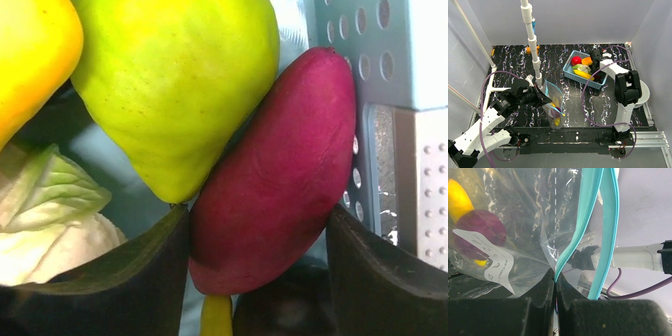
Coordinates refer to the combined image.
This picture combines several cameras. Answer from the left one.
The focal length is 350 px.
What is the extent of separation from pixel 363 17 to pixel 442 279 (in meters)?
0.083

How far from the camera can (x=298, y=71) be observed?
116 mm

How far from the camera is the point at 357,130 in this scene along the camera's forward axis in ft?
0.419

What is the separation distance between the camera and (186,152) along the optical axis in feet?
0.390

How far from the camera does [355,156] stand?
13.6 centimetres

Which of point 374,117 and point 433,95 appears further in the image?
point 374,117

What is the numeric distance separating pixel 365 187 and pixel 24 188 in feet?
0.417

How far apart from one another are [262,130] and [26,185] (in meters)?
0.089

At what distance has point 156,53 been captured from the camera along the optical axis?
0.100 meters

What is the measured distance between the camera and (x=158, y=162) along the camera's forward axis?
0.123 metres

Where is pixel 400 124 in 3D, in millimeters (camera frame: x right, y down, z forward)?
(51, -13, 95)

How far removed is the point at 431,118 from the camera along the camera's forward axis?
3.43 inches

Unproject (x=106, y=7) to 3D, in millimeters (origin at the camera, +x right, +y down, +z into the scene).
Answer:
(-31, -44, 99)

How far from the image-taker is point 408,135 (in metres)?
0.093

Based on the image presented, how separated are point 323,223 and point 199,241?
0.159 feet

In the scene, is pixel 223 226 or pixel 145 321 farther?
pixel 223 226

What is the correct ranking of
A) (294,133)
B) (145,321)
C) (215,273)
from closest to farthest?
(145,321)
(294,133)
(215,273)
